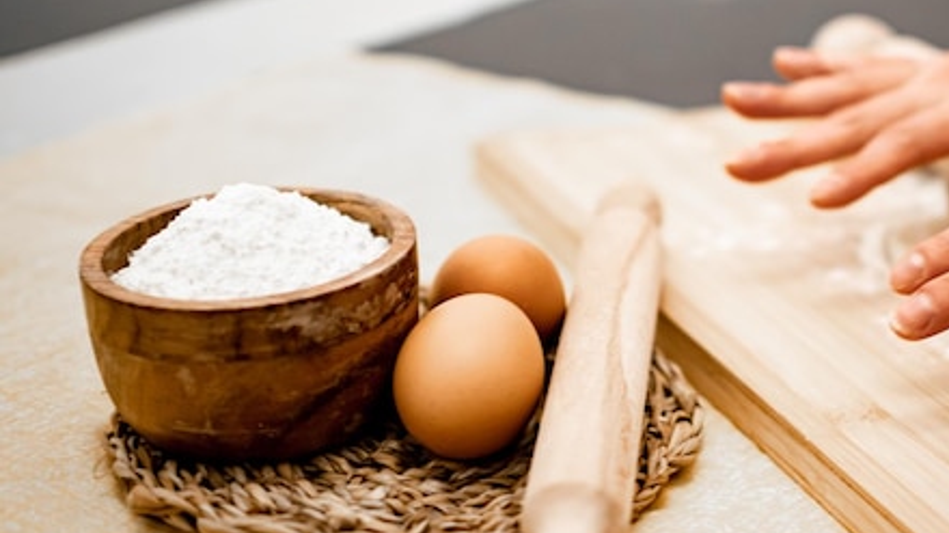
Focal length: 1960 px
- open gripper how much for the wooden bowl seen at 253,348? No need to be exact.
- 10 cm
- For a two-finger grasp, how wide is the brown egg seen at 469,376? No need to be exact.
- 5 cm
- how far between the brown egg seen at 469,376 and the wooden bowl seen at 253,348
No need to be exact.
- 7 cm
